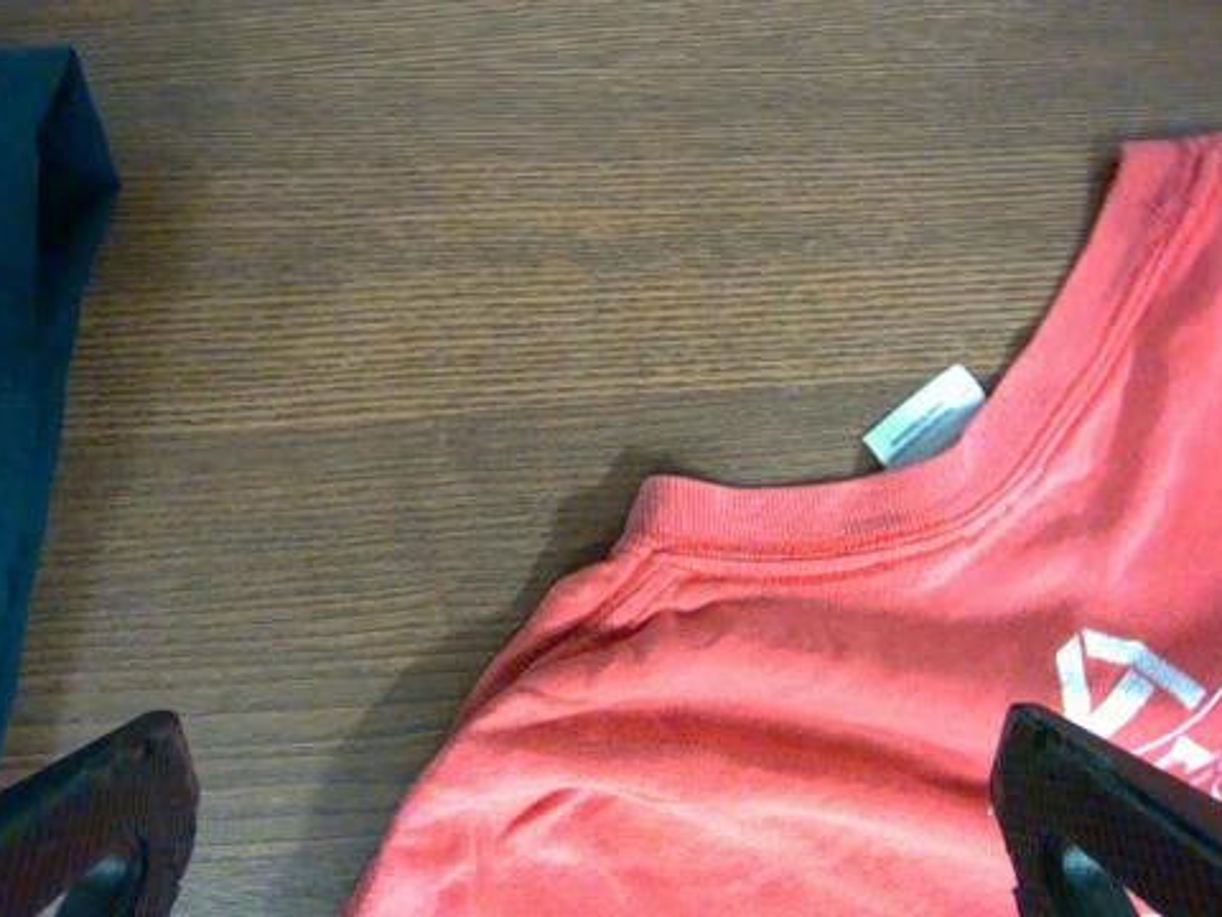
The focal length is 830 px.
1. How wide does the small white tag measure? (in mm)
17 mm.
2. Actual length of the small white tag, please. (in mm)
33 mm.
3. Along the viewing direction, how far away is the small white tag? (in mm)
216 mm.
